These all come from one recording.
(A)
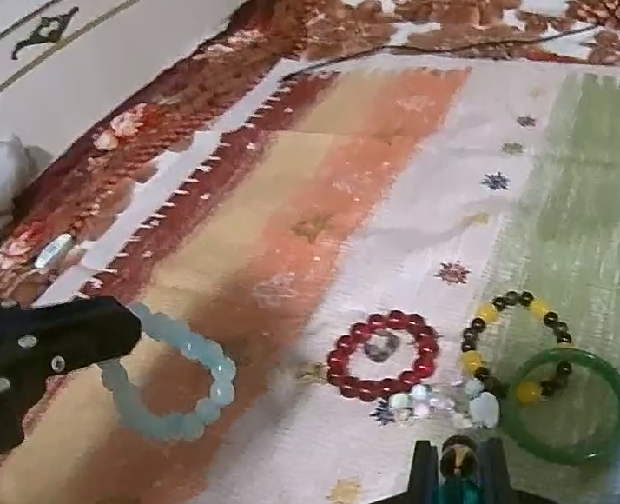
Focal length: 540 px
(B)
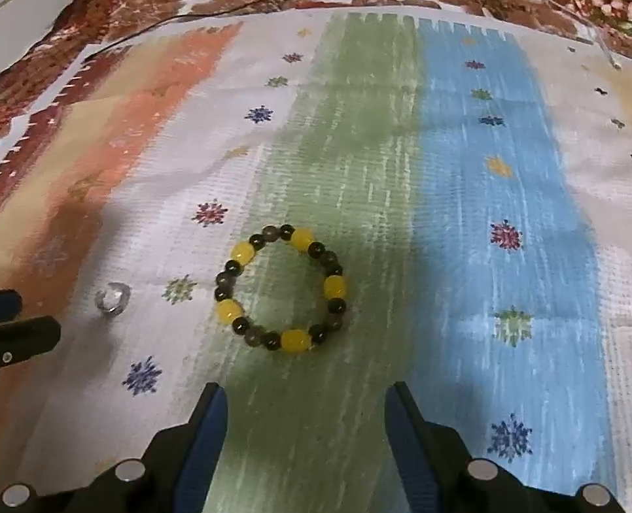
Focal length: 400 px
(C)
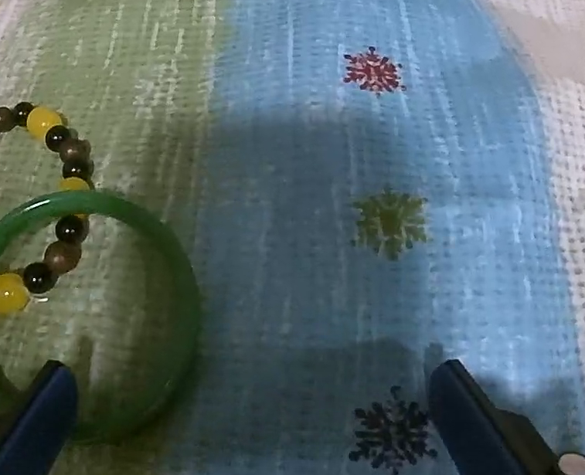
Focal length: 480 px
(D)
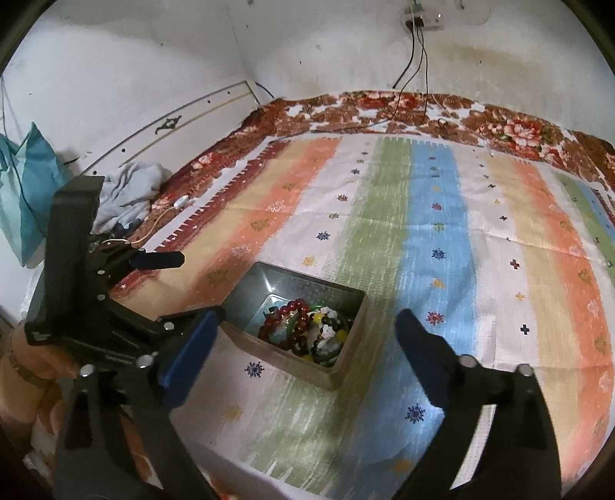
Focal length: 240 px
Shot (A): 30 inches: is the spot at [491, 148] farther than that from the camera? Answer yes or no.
No.
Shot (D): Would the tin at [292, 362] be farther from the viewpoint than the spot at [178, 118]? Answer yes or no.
No.
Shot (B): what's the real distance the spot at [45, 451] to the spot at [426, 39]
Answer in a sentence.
The real-world distance between the spot at [45, 451] and the spot at [426, 39] is approximately 19.7 inches.
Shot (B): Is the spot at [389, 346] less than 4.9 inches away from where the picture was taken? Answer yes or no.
No.
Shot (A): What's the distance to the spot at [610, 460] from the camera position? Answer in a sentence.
The scene depth at the spot at [610, 460] is 9.1 inches.
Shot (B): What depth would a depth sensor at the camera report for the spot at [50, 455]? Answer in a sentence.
Measured from the camera, the spot at [50, 455] is 6.6 inches away.
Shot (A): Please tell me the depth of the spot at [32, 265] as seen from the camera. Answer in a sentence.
The depth of the spot at [32, 265] is 22.2 inches.
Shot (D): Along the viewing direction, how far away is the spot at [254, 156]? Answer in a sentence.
The spot at [254, 156] lies at roughly 29.0 inches from the camera.
